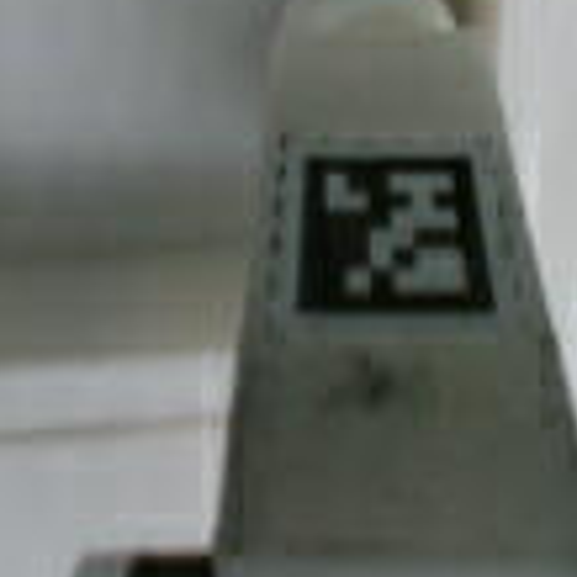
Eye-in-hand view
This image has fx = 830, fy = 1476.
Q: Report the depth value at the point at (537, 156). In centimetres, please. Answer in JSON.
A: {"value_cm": 13.6}
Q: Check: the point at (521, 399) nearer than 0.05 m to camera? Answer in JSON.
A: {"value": false}
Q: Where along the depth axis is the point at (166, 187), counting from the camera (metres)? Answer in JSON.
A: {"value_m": 0.163}
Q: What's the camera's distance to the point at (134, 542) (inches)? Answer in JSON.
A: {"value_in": 5.9}
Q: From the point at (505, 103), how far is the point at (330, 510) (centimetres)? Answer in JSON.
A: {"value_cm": 7.9}
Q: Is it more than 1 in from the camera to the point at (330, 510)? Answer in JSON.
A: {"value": true}
